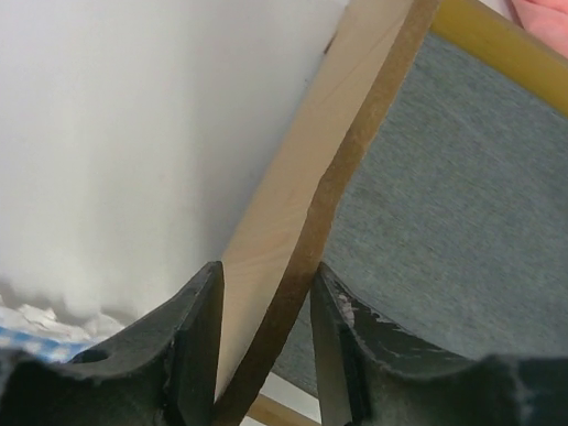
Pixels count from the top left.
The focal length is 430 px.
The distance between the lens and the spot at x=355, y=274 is 341 mm.
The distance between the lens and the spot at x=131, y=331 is 86 mm.
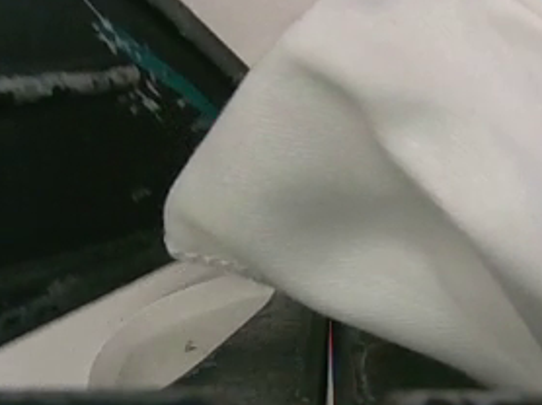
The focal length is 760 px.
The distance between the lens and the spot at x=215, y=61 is 103 mm.
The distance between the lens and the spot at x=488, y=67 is 79 mm.
